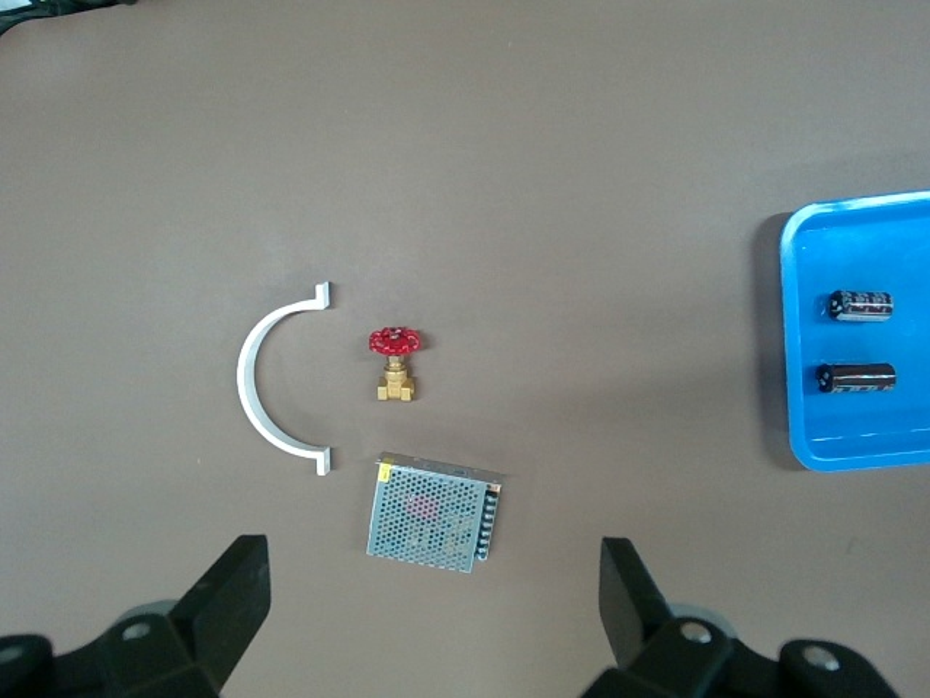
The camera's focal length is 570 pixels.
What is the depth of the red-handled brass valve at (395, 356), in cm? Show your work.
Actual span ≈ 7.2 cm
Edge pixels: (395, 327), (395, 399)
Span in the image = 399 - 327 = 72 px
Depth = focal length × actual span / span in the image = 570 × 7.2 / 72 = 57.0 cm
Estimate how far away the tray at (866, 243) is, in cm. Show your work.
Actual span ≈ 26.1 cm
Edge pixels: (855, 199), (855, 468)
Span in the image = 468 - 199 = 269 px
Depth = focal length × actual span / span in the image = 570 × 26.1 / 269 = 55.3 cm
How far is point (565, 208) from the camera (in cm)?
56.8
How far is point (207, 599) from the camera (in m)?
0.118
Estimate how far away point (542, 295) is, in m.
0.578
